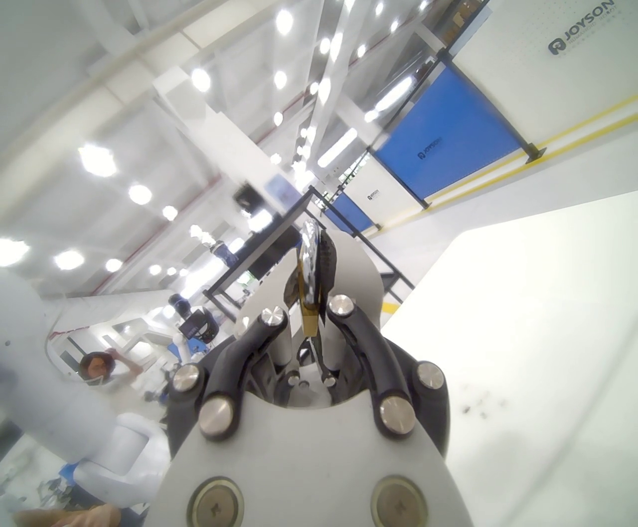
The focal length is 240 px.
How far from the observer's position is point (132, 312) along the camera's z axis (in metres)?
5.302

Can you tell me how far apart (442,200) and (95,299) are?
21.225 feet

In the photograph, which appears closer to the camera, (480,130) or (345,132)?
(480,130)

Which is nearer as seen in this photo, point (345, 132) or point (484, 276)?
point (484, 276)

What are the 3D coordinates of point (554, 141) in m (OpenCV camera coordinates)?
(1.819, -0.853, 1.739)

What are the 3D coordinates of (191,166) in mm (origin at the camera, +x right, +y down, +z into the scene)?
(-2236, -1508, 4149)

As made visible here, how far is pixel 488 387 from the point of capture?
291 mm

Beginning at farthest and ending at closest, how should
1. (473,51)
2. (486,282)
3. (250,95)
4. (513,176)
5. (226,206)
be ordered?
(226,206), (250,95), (513,176), (473,51), (486,282)

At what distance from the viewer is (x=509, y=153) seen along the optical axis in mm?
2099

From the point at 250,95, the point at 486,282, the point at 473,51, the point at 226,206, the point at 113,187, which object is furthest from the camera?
the point at 226,206

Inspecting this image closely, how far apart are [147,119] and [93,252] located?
8.437 ft

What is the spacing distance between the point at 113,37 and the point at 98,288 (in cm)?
458.9

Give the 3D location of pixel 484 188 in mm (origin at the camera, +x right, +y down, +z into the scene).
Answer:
(1592, -609, 2263)

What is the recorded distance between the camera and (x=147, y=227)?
4.474m

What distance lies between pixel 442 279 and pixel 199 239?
6274 millimetres

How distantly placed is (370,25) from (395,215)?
3.391 m

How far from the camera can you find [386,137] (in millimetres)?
2936

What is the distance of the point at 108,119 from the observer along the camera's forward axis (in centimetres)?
217.3

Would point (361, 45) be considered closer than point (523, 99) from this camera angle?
No

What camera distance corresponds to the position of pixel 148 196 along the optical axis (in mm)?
3916

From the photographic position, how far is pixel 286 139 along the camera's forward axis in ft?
17.426

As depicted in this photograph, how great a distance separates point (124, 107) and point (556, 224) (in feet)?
10.632

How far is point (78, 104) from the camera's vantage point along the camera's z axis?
6.840ft
